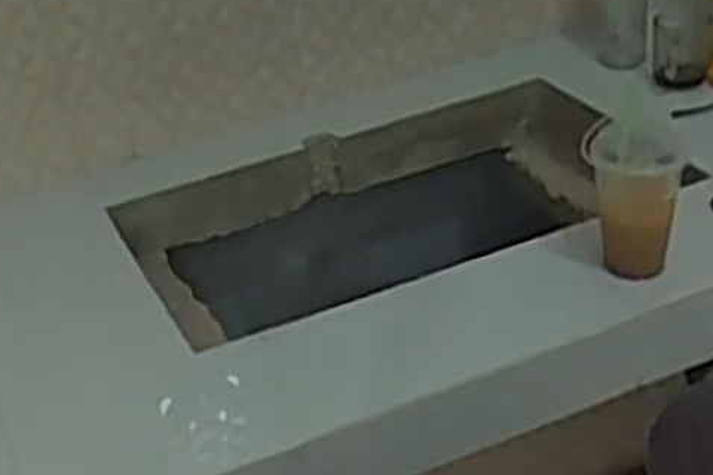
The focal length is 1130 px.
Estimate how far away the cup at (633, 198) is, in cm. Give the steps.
Edges: (616, 119), (649, 279)
Real span ~ 16.3 cm
Span in the image = sqrt((649 - 616)**2 + (279 - 119)**2) = 163 px
Distance = focal length * real span / span in the image = 1130 * 16.3 / 163 = 113.0 cm
